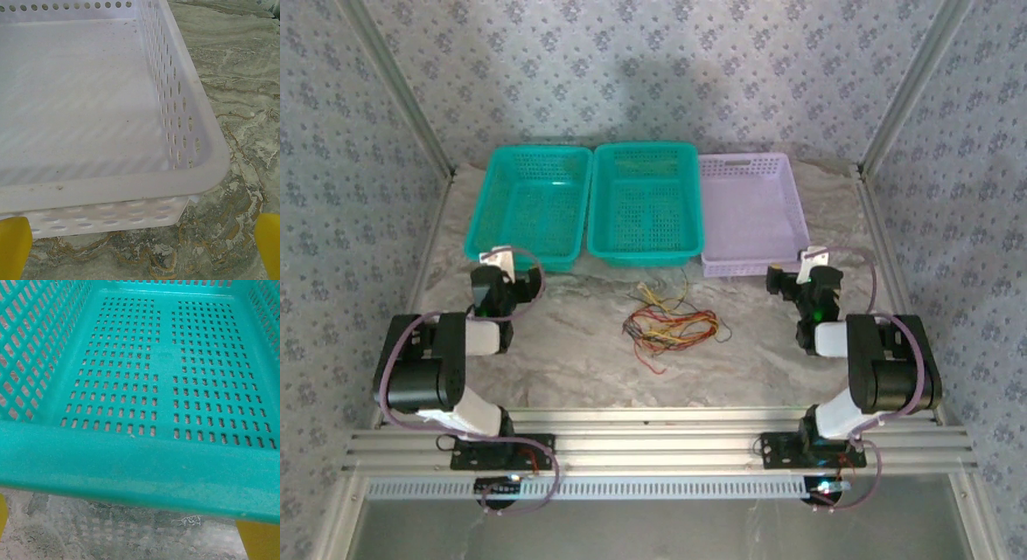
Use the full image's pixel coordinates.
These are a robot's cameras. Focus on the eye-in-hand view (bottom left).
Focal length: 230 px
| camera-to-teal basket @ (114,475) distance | 2 inches |
